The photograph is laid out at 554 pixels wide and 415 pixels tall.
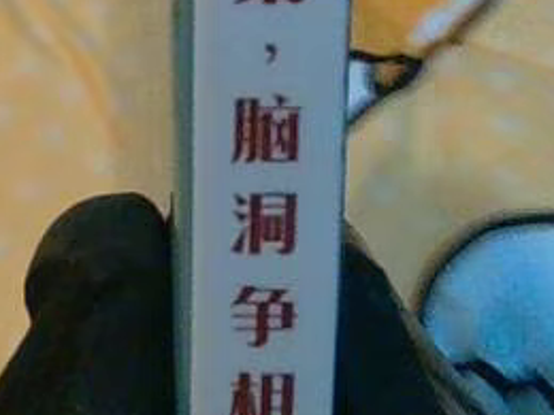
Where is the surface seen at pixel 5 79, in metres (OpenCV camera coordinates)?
(-0.112, -0.053, 0.347)

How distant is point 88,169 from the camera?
1.032 feet

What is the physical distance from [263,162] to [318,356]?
0.045 ft

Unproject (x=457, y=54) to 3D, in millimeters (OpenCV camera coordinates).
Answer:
(72, -62, 367)

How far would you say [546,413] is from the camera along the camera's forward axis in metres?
0.297

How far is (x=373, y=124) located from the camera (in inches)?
13.34

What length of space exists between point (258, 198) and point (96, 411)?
0.064 feet

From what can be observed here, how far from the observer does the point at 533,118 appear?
347 mm

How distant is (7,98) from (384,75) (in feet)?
0.497

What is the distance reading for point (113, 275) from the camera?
0.075m

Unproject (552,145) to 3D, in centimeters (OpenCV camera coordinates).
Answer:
(10.0, -2.3, 33.9)

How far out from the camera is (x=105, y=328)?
2.74 inches

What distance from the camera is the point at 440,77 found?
1.174 ft

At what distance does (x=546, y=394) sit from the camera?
0.297m

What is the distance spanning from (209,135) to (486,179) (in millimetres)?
278

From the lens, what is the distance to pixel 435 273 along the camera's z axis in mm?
302

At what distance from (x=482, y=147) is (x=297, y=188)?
28.5 centimetres

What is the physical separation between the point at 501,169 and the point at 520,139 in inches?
0.72
